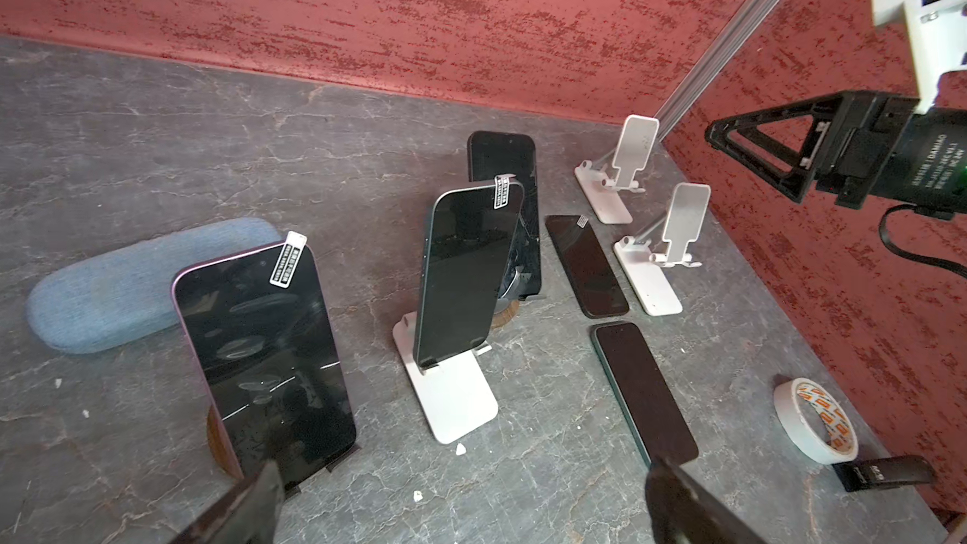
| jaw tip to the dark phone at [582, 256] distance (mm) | 433 |
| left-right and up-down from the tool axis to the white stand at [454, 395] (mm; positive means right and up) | (-5, -156) |
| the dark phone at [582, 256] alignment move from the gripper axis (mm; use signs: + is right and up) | (164, -119) |
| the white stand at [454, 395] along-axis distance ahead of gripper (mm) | 187 |
